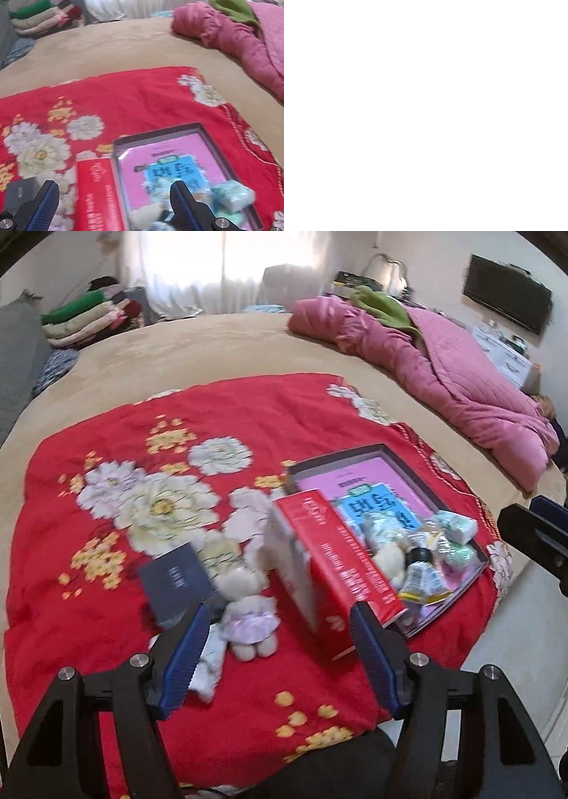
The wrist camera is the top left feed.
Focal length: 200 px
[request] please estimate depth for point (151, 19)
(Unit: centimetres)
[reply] Close to 166.3 centimetres.
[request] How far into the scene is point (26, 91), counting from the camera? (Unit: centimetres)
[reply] Roughly 77.3 centimetres.
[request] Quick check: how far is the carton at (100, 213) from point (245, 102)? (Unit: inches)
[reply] I'd say 22.8 inches.
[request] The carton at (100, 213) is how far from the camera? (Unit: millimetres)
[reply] Maybe 259 millimetres.
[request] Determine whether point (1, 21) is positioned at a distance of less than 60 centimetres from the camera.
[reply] no
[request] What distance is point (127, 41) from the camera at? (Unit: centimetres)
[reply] It's about 117.0 centimetres away.
